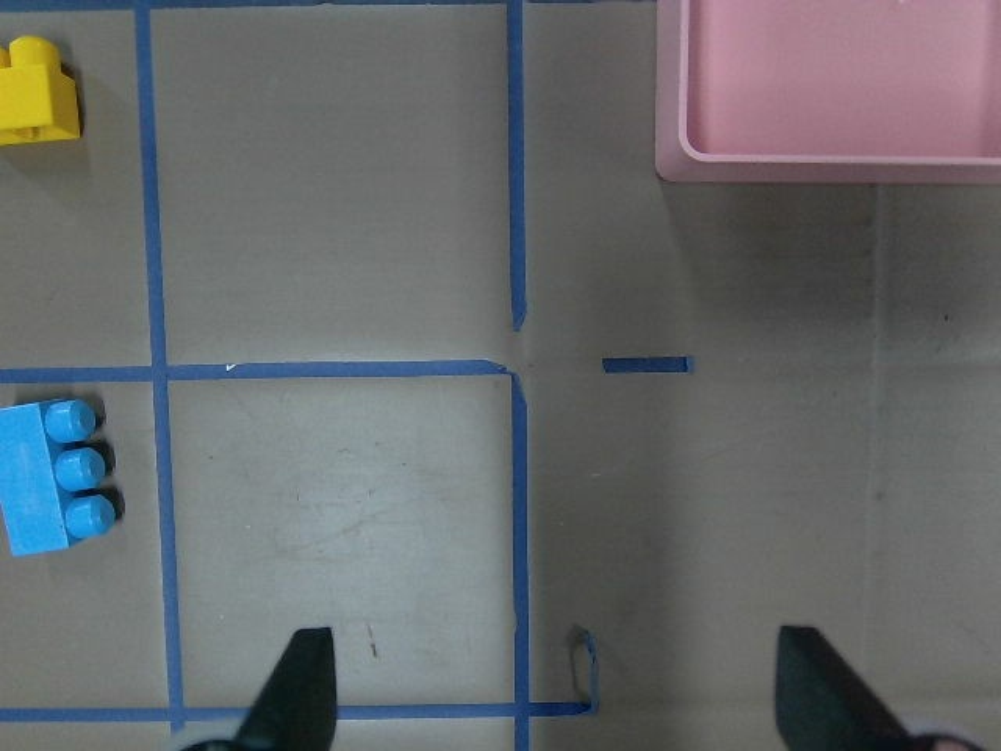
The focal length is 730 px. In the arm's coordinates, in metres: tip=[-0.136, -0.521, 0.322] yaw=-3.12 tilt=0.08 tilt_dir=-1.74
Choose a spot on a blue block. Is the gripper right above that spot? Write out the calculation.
Blue block: pixel (50, 473)
Going straight down, the gripper lands at: (520, 446)
Gap right in the picture ~ -0.299 m
Gap up in the picture ~ -0.007 m
Picture right, in the arm's axes = (cos(yaw), sin(yaw)) = (cos(-3.12), sin(-3.12)) = (-1.000, -0.022)
Picture up, in the arm's axes = (-sin(yaw), cos(yaw)) = (0.022, -1.000)
Move = gap right * picture right + gap up * picture up = -0.299 * (-1.000, -0.022) + (-0.007) * (0.022, -1.000) = (0.299, 0.014) m
Target = tip + move = (-0.136, -0.521) + (0.299, 0.014) = (0.163, -0.507) m
Distance to move = sqrt(0.299**2 + 0.014**2) = 0.299 m
Lined up (within 0.02 m)? 0.299 >= 0.02, so no
